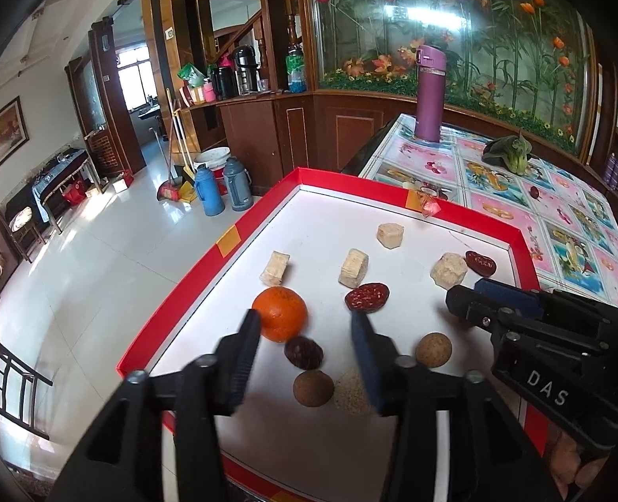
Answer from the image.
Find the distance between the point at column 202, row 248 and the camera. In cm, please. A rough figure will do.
137 centimetres.

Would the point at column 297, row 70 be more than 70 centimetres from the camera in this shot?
yep

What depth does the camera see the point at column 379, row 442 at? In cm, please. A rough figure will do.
I'd say 10 centimetres.

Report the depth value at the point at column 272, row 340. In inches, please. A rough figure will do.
5 inches from the camera.

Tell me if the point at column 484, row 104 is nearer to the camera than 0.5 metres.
nope

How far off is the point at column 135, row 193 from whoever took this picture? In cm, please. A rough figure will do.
Around 214 centimetres.

